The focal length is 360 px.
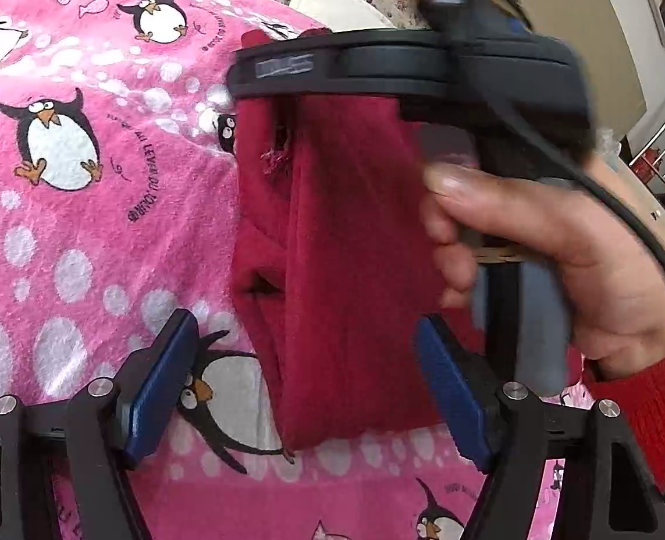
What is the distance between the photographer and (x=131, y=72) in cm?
14.7

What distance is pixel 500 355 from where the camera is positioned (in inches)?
5.39

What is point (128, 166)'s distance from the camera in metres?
0.116

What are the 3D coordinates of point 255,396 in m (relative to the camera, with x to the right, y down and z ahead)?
(-0.027, 0.047, 0.124)

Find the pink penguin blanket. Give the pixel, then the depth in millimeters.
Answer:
[20, 211], 75 millimeters

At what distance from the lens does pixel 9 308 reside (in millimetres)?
65

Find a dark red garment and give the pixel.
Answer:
(346,257)

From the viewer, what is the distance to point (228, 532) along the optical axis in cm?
8.8

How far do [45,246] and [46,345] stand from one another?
2.9 cm

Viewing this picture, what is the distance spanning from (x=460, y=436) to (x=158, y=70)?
0.211 meters

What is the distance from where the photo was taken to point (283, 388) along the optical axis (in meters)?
0.124

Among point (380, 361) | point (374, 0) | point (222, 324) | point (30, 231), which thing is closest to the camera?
point (30, 231)

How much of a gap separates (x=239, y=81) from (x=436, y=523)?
0.736 feet

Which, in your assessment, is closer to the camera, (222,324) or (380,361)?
(222,324)

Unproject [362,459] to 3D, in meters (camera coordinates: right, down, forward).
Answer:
(0.015, 0.086, 0.147)

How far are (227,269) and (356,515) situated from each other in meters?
0.118

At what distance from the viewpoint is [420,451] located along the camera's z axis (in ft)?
0.560

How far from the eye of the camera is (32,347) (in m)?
0.068

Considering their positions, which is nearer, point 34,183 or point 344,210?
point 34,183
